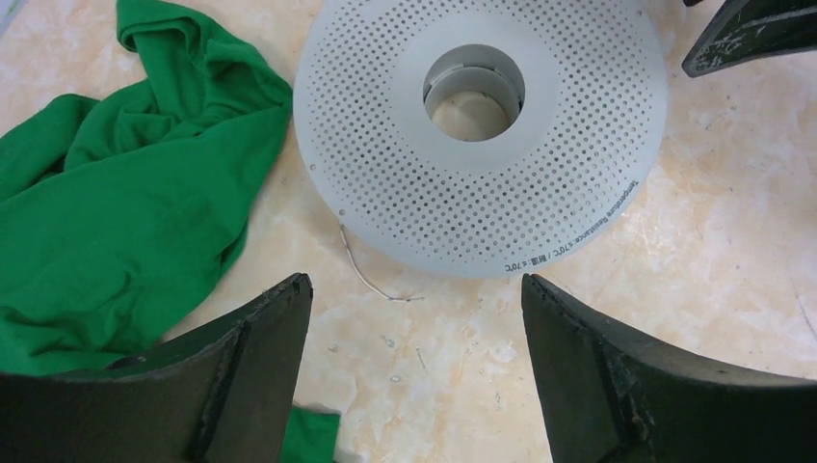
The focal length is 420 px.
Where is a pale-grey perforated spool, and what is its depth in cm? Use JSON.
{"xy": [472, 207], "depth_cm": 21.7}
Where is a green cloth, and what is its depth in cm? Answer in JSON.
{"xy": [134, 169], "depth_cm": 25.4}
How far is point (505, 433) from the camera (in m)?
0.270
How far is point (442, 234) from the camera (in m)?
0.217
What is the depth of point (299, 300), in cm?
13.5
